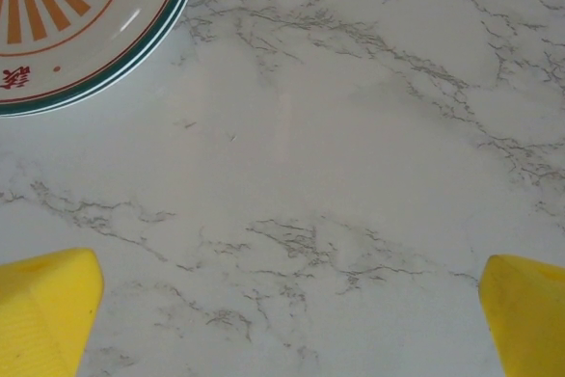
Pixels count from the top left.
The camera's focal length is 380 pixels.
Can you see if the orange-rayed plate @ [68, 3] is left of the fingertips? Yes.
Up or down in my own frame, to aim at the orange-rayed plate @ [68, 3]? up
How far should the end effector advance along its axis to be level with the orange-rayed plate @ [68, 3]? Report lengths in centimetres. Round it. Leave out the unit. 14
